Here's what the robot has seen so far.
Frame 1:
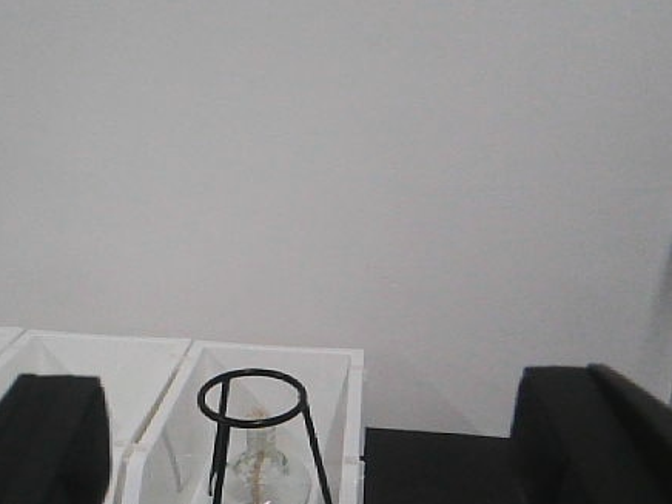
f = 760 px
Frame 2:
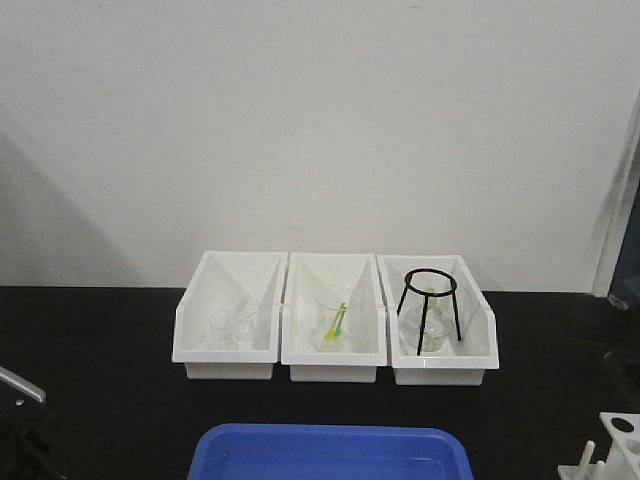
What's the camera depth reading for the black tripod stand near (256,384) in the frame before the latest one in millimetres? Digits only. 608
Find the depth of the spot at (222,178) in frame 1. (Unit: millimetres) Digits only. 709
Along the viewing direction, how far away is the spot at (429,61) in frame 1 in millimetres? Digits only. 663
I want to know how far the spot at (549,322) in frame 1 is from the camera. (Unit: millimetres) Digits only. 727
